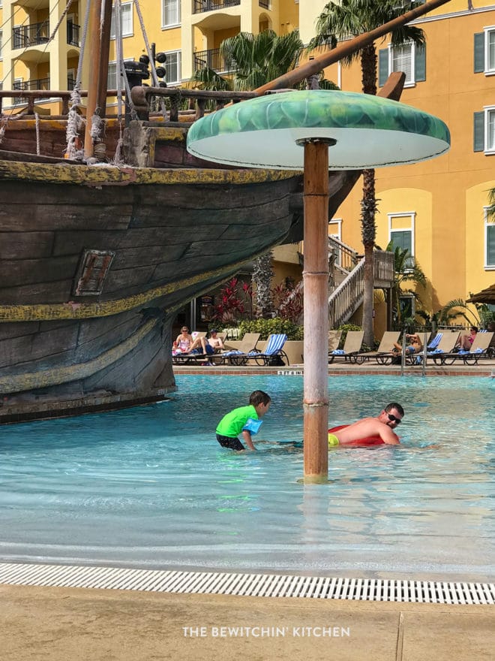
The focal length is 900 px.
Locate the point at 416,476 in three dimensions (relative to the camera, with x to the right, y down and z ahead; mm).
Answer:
(1406, 1213, 7469)

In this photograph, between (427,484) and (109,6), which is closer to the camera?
(427,484)

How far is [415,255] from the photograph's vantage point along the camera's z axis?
3325 centimetres

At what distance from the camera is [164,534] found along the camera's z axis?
5.16 m

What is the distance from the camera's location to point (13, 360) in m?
10.6

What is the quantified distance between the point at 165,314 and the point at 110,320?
5.42ft

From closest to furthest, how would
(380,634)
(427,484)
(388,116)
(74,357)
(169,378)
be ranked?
(380,634) < (388,116) < (427,484) < (74,357) < (169,378)

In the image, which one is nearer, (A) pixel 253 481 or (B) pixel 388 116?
(B) pixel 388 116

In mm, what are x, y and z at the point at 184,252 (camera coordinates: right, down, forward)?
(-836, -1047, 12000)

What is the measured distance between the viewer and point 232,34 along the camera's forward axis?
3822 centimetres

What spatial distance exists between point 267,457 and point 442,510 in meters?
2.79

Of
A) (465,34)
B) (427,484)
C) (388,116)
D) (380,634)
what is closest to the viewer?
(380,634)

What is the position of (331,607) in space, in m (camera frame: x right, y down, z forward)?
(0.31, 1.01, 3.28)

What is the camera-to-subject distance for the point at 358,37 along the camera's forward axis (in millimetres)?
14008

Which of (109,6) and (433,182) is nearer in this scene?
(109,6)

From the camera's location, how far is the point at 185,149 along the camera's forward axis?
11055 millimetres

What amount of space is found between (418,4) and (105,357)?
18.2m

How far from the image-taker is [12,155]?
956 cm

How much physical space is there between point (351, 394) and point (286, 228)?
3.98 metres

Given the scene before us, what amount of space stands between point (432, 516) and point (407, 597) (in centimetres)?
225

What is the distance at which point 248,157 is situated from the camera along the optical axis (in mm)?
7074

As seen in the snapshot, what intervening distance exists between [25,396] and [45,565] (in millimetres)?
7247

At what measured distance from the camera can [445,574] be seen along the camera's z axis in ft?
13.4
